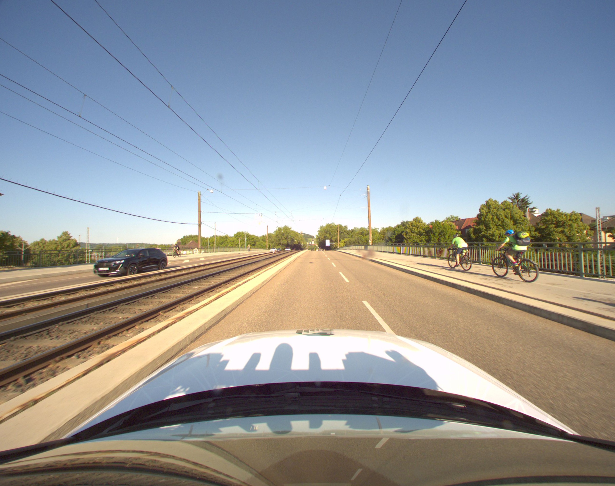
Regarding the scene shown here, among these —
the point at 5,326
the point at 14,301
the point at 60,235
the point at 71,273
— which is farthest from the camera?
the point at 60,235

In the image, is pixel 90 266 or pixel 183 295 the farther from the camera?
pixel 90 266

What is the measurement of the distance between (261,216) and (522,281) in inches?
1498

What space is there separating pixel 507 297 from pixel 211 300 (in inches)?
280

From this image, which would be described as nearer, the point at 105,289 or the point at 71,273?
the point at 105,289

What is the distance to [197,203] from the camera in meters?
41.8

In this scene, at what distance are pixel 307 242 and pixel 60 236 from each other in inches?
3373

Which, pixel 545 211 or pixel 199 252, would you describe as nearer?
pixel 199 252

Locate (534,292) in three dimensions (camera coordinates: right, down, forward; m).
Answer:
(5.63, 1.26, 5.82)

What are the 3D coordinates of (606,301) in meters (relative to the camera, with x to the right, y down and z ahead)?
(6.25, 1.24, 4.89)

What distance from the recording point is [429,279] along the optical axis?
9153 mm

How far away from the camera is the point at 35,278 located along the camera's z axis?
1298 cm

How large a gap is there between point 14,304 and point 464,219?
302ft

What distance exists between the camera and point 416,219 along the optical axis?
79.1m

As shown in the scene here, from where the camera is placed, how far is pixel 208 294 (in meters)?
6.72

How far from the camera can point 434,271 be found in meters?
10.1

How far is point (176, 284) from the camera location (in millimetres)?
8064

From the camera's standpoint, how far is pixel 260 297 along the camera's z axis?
6.54 m

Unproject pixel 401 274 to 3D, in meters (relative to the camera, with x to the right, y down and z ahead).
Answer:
(4.16, 1.50, 10.68)

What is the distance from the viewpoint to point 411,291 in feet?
22.9

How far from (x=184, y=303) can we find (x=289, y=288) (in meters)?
3.14

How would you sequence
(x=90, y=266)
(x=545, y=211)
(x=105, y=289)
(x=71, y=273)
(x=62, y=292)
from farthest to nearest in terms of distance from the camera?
1. (x=545, y=211)
2. (x=90, y=266)
3. (x=71, y=273)
4. (x=105, y=289)
5. (x=62, y=292)

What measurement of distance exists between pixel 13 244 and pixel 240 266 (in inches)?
596
